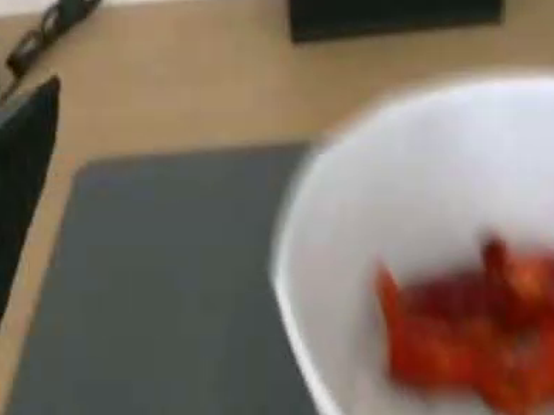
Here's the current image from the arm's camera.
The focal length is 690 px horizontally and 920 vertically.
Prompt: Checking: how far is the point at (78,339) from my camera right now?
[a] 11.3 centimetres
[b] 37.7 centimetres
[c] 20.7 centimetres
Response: b

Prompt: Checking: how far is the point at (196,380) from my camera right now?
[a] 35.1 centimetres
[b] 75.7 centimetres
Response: a

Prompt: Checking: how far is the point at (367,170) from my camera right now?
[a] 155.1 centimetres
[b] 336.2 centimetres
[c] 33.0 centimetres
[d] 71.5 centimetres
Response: c

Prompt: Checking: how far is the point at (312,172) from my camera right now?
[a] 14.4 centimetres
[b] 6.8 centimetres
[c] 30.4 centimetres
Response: c

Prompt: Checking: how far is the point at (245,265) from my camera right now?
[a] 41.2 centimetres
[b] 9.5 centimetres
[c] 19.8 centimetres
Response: a

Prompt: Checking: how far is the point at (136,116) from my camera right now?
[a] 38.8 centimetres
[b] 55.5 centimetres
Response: b

